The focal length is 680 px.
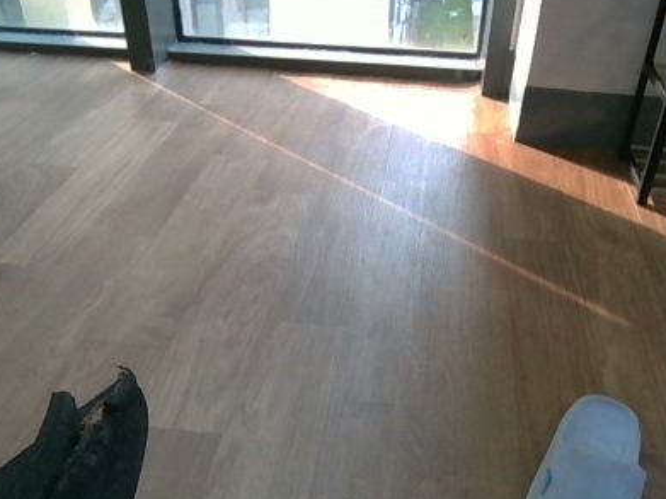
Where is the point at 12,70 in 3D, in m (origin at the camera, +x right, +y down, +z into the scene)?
(-0.798, -0.446, 1.719)

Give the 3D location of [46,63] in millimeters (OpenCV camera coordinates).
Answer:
(-730, -474, 1758)

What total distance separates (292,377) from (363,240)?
30.4 cm

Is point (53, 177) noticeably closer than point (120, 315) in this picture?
No

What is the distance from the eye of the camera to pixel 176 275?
0.950m

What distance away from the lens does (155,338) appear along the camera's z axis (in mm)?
837

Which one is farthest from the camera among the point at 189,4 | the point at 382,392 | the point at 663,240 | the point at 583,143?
the point at 189,4

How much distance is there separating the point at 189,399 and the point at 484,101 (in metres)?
1.040

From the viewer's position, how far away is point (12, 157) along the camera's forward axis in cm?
128.7

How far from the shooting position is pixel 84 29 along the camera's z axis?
1.839 m

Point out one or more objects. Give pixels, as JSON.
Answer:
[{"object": "dark grey skirting band", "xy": [578, 120]}]

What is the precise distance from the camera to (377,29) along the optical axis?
5.568 feet

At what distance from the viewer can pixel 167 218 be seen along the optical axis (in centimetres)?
108.5

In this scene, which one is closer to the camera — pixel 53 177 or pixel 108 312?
pixel 108 312

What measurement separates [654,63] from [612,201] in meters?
0.330

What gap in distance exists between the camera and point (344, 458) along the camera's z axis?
684mm

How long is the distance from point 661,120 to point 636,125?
0.526 ft

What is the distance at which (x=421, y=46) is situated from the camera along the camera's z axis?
5.593 feet
